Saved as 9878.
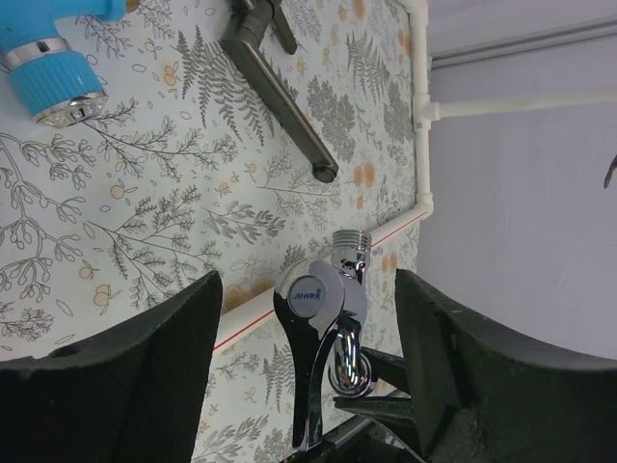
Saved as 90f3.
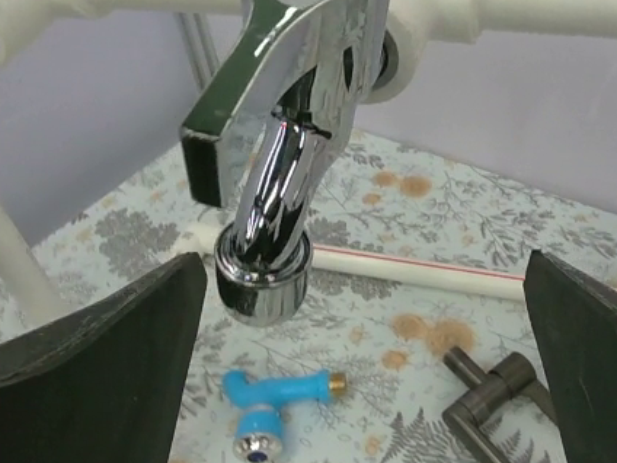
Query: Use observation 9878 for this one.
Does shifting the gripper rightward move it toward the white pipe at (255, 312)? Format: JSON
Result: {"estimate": false}
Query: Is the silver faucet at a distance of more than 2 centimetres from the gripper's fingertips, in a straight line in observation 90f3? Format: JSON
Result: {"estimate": true}
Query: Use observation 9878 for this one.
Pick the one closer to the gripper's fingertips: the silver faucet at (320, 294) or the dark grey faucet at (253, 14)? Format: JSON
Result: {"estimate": "silver faucet"}
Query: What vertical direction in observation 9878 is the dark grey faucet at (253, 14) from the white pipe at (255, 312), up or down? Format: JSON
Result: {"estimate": "up"}
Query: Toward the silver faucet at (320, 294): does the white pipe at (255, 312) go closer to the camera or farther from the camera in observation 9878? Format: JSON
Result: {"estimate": "closer"}
